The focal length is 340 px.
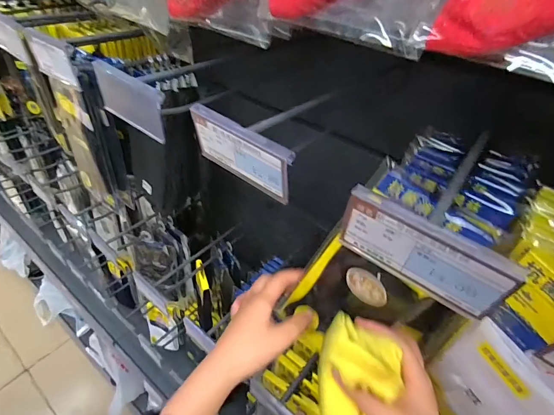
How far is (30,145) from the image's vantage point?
911 mm

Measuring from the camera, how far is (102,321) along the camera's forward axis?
3.535 feet

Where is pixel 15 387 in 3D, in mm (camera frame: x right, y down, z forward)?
(-1003, 693, 1236)

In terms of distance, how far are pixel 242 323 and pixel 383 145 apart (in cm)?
34.4

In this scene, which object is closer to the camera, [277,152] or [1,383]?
[277,152]

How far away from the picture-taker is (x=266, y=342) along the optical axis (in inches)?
12.90

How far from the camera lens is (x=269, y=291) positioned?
36.2 cm

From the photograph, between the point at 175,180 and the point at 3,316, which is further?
the point at 3,316

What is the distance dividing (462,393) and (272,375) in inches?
9.82

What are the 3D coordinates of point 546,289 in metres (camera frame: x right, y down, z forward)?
(0.191, 0.058, 0.254)

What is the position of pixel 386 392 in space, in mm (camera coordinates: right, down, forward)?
(91, 155, 291)

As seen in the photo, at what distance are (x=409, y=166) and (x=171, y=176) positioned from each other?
1.050 feet

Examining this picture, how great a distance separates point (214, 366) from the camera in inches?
12.49

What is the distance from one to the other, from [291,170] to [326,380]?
425 mm

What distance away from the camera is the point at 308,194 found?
0.681m

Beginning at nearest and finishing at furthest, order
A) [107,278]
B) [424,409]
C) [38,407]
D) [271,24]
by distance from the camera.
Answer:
[271,24] → [424,409] → [107,278] → [38,407]

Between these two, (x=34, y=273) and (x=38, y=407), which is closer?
(x=38, y=407)

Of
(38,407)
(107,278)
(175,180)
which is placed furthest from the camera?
(38,407)

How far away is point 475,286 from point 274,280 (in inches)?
9.36

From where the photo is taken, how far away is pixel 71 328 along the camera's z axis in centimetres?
134.9

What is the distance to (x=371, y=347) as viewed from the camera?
32.1 centimetres

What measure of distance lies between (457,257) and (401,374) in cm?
20.3

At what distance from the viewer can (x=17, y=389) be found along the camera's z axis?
4.046 ft
